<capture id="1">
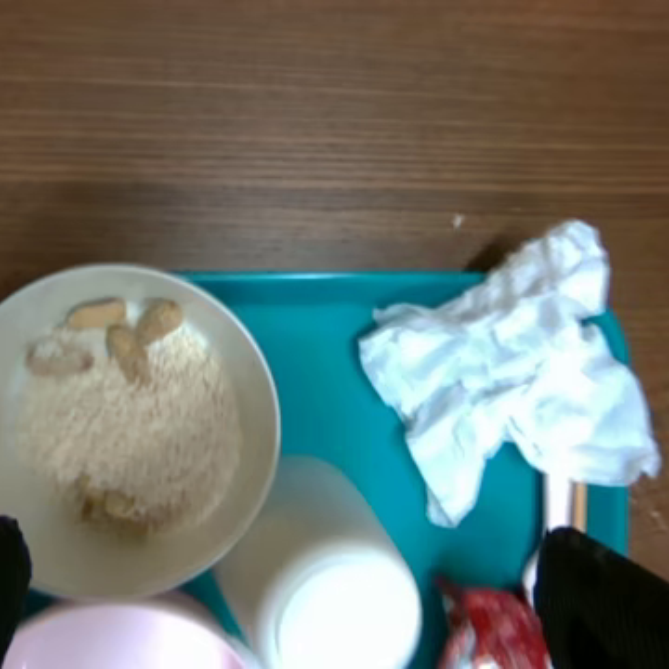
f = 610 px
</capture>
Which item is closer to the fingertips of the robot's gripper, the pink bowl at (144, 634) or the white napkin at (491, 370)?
The pink bowl
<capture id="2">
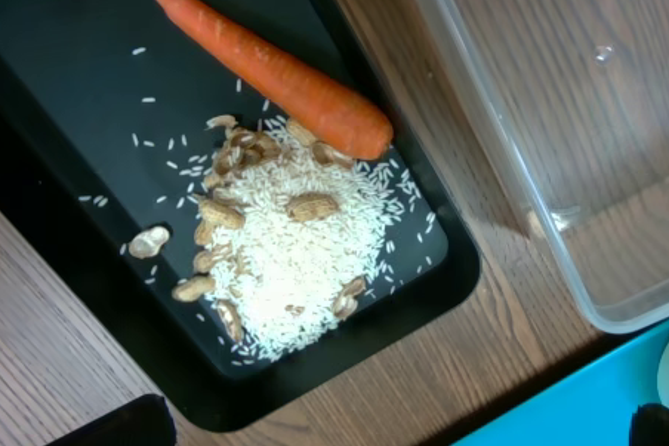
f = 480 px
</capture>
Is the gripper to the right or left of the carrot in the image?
Right
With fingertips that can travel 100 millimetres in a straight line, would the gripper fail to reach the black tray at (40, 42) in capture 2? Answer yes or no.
Yes
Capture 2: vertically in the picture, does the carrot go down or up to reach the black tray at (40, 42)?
Up
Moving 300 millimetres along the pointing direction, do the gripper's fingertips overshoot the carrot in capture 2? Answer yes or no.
Yes
